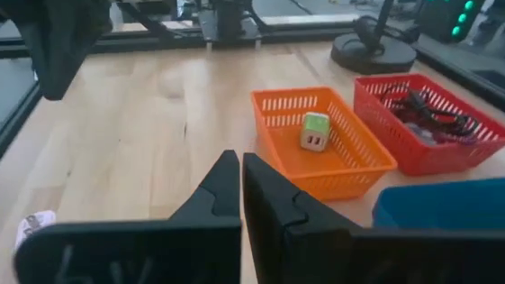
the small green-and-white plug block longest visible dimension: 0.05 meters
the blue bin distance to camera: 0.26 meters
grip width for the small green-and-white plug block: 0.03 meters
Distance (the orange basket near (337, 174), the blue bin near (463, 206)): 0.11 meters
